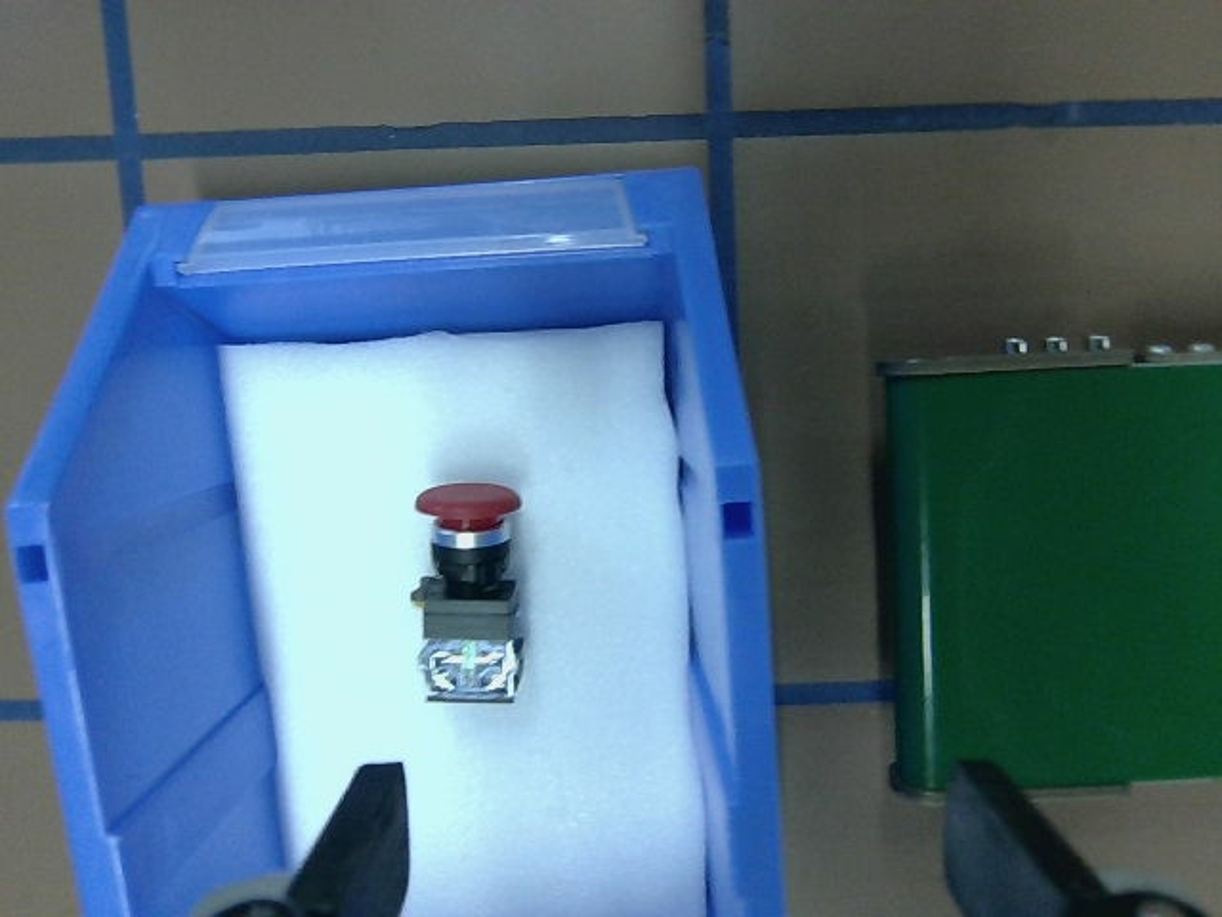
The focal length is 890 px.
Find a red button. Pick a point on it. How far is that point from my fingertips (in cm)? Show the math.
Where the fingertips would meet: at (684, 779), depth ≈ 16.0 cm
Red button: at (464, 507), depth ≈ 31.1 cm
Forward = object depth - fingertip depth = 31.1 - 16.0 = 15.1 cm
Right of the fingertips ≈ -6.6 cm
Down from the fingertips ≈ -4.2 cm
Total distance = sqrt(forward^2 + right^2 + down^2) = sqrt(15.1^2 + (-6.6)^2 + (-4.2)^2) = 17.0 cm
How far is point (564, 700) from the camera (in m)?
0.352
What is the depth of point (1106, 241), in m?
0.361
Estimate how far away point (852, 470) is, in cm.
37.2
